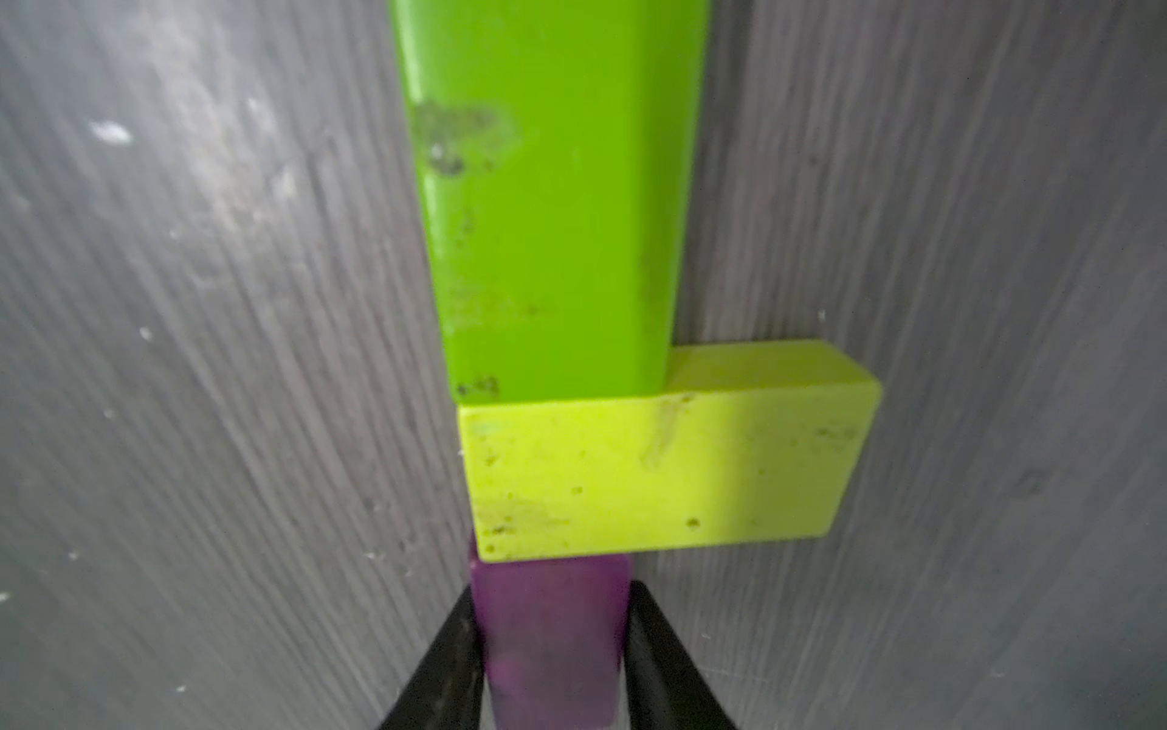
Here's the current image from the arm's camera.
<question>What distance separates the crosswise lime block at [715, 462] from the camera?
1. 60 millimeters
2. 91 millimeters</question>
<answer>1.</answer>
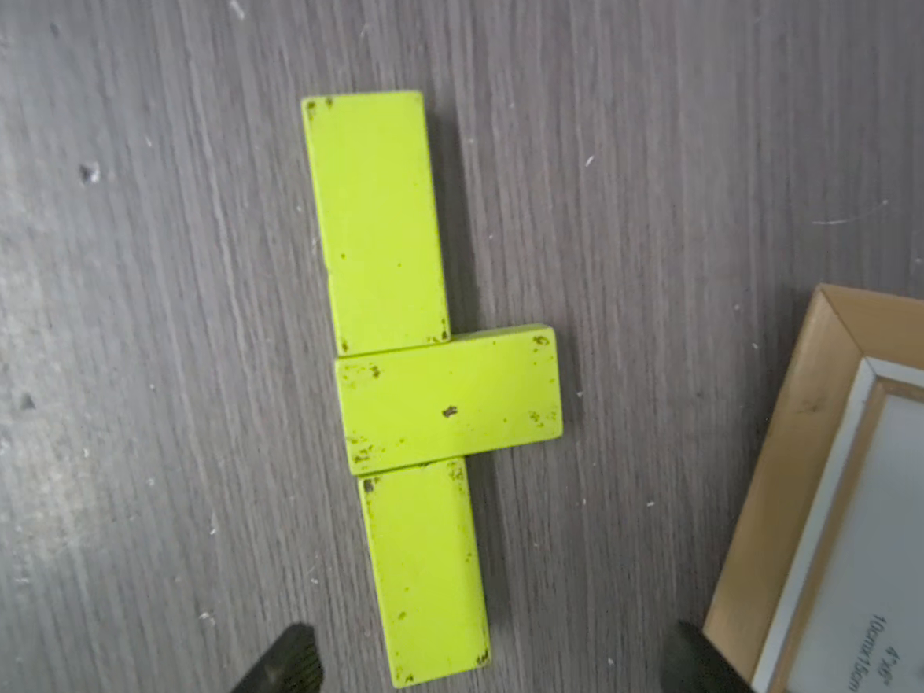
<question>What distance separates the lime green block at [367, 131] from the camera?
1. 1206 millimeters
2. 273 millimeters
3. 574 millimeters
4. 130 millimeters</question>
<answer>4.</answer>
